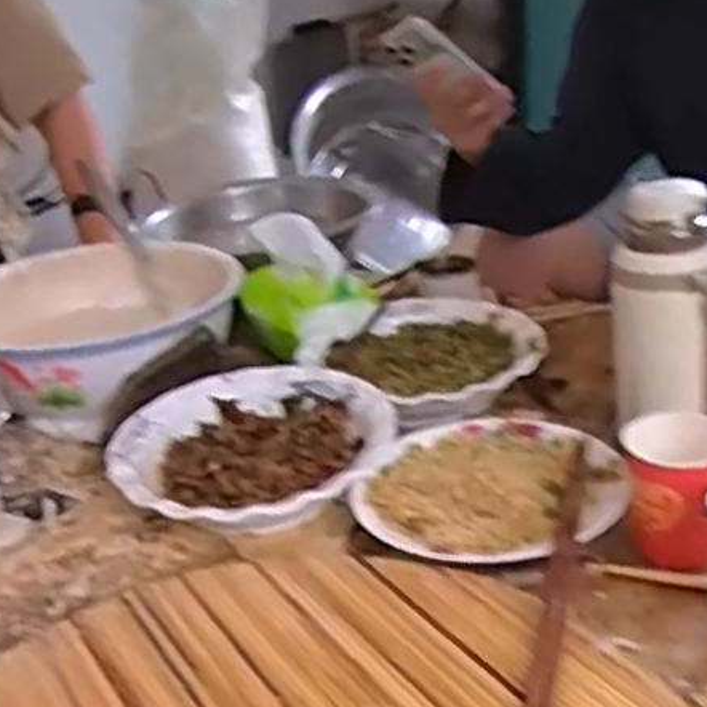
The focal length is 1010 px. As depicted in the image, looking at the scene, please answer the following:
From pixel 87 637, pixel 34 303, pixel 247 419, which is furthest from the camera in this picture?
pixel 34 303

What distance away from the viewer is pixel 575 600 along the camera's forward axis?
25.27 inches

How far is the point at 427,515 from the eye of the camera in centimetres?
70.2

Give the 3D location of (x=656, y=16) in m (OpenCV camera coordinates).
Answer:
(0.416, -0.462, 1.408)

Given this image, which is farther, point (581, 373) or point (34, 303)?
point (34, 303)

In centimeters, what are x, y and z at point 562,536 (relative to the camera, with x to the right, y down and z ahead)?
(13.5, 11.9, 65.7)

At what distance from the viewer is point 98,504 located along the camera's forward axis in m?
0.82

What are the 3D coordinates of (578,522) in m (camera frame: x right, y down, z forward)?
(0.147, 0.111, 0.665)

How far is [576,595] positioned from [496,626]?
0.237 feet

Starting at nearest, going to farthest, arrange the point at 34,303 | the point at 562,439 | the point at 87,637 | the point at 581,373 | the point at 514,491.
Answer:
the point at 87,637 → the point at 514,491 → the point at 562,439 → the point at 581,373 → the point at 34,303

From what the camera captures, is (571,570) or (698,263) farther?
(698,263)

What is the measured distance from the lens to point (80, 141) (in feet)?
4.65

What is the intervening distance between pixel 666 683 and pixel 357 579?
0.21m

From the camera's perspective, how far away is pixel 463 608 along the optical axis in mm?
624

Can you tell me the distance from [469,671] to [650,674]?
101mm

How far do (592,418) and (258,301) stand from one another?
14.29 inches

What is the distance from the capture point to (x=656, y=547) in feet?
2.18

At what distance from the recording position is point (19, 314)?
1086 millimetres

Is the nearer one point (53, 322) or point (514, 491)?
point (514, 491)

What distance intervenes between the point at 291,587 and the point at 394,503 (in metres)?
0.10

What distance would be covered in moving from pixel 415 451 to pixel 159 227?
661 mm

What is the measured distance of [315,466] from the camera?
0.78 meters

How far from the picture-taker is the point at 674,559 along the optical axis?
659mm
